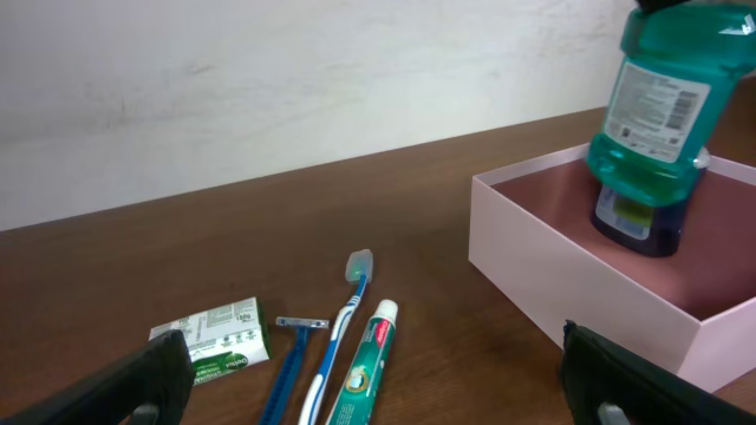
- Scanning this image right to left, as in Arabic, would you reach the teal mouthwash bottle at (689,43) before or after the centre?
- Before
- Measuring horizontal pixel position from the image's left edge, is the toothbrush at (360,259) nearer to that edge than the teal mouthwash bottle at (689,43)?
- Yes
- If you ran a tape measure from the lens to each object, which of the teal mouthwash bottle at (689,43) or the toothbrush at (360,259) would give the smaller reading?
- The teal mouthwash bottle
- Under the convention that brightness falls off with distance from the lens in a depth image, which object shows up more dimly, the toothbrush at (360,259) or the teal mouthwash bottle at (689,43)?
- The toothbrush
